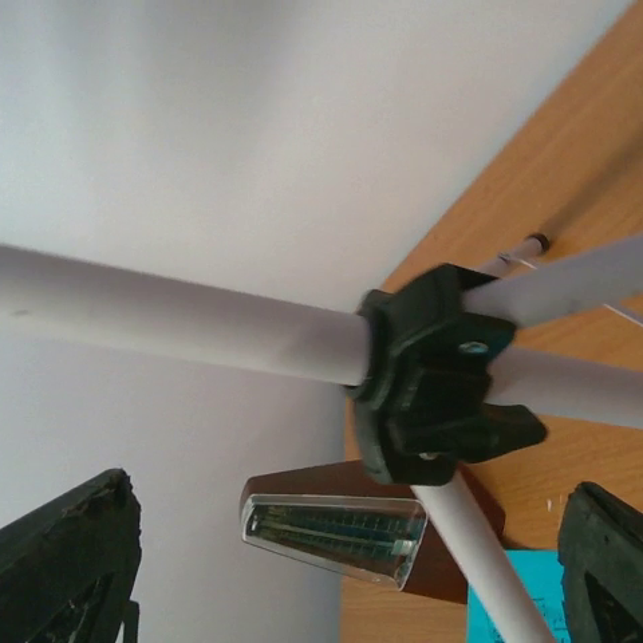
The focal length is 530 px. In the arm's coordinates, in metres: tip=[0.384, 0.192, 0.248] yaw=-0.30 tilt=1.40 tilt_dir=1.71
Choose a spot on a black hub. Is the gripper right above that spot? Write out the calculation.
Black hub: at (432, 377)
Going straight down, the gripper lands: right of the image
Error right in the image ≈ -0.003 m
Error up in the image ≈ 0.030 m
Image right, in the arm's axes = (cos(yaw), sin(yaw)) = (cos(-0.30), sin(-0.30)) = (0.955, -0.296)
Image up, in the arm's axes = (-sin(yaw), cos(yaw)) = (0.296, 0.955)
Move = error right · image right + error up · image up = -0.003 · (0.955, -0.296) + 0.030 · (0.296, 0.955) = (0.006, 0.030) m
Goal = tip + move = (0.384, 0.192) + (0.006, 0.030) = (0.390, 0.222) m
Distance to move = √(0.006² + 0.030²) = 0.031 m
Lined up (within 0.02 m)? 0.031 ≥ 0.02, so no
